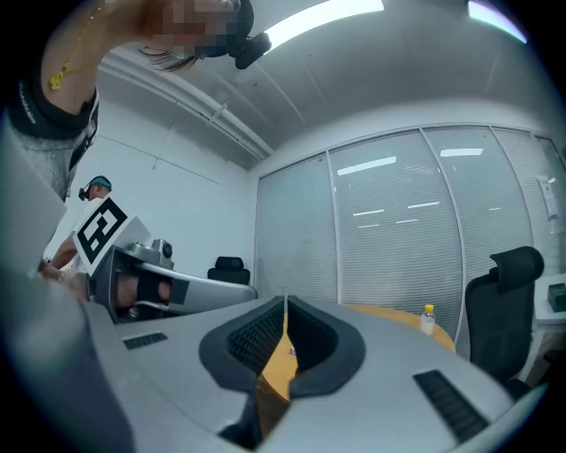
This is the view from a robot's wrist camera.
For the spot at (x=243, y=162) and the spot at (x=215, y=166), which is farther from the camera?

When the spot at (x=243, y=162) and the spot at (x=215, y=166) are compared by camera distance, the farther is the spot at (x=243, y=162).

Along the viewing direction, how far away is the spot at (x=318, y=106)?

The range from the camera to the spot at (x=318, y=106) is 1.62 m.

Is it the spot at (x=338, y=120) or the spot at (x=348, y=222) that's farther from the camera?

Depth comparison of the spot at (x=338, y=120) and the spot at (x=348, y=222): the farther is the spot at (x=338, y=120).

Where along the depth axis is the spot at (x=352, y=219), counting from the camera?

As far as I can tell, the spot at (x=352, y=219) is 1.15 m from the camera.

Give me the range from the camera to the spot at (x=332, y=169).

In camera coordinates, the spot at (x=332, y=169) has a depth of 1.34 m.

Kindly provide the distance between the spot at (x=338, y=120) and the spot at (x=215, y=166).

The 3D distance between the spot at (x=338, y=120) and the spot at (x=215, y=166) comes to 1.74 m.

